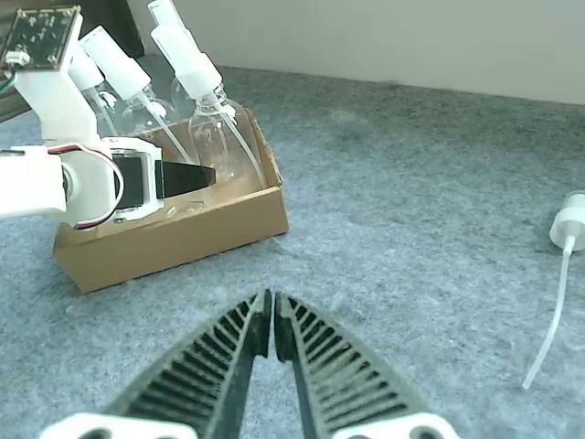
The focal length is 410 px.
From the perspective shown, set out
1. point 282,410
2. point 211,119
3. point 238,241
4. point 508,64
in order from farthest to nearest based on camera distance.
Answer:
1. point 508,64
2. point 238,241
3. point 211,119
4. point 282,410

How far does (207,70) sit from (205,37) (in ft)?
1.364

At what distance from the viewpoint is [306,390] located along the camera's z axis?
0.088 meters

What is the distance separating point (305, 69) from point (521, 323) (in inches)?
16.64

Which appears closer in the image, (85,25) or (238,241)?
(238,241)

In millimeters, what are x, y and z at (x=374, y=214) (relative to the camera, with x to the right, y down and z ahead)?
(54, -4, 310)

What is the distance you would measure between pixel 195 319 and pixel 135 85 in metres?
0.154

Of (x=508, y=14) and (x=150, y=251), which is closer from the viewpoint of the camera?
(x=150, y=251)

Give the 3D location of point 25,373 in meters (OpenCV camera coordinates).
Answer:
(-0.166, 0.092, 0.246)

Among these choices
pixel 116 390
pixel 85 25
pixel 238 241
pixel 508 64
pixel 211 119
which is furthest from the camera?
pixel 85 25

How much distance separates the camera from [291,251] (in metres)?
0.292

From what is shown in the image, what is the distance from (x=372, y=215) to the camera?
1.015 ft

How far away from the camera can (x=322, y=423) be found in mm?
78

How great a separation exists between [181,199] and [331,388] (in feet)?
0.967

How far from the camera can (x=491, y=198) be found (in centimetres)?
30.3

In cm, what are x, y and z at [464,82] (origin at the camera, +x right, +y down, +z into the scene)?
(17.0, -14.4, 43.5)

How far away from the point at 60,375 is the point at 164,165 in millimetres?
137

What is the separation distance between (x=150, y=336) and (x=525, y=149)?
0.319 meters

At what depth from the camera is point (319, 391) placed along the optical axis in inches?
3.43

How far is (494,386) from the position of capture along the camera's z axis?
0.200m

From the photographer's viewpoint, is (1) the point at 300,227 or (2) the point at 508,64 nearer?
(1) the point at 300,227

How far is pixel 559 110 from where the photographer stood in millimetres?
381

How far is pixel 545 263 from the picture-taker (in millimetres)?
251
